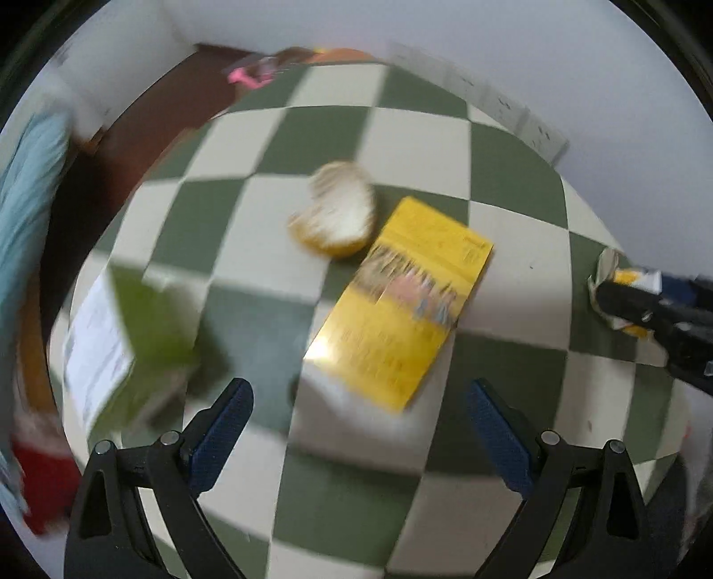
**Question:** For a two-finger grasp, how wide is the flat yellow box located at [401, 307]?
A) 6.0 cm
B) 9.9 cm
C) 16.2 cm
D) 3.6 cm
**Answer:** A) 6.0 cm

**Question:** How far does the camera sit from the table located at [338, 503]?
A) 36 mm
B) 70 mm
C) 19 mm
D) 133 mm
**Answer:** D) 133 mm

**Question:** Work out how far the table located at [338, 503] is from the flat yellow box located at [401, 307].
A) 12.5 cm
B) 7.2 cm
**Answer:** A) 12.5 cm

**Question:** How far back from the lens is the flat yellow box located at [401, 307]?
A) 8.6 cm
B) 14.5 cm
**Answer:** B) 14.5 cm

